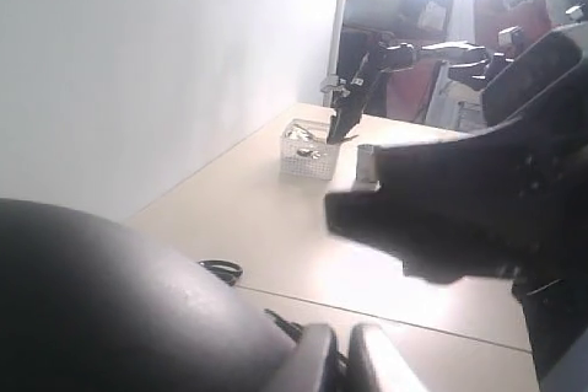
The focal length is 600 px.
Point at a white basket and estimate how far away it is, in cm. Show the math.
Location: (309, 157)
Edge pixels: (281, 144), (338, 154)
Apparent size = √((338 - 281)² + (154 - 144)²) = 58 px
Real size ≈ 11.7 cm
Depth = focal length × real size / apparent size = 600 × 11.7 / 58 = 121.0 cm
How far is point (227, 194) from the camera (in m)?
1.106
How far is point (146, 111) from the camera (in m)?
0.929
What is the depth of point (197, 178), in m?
1.163
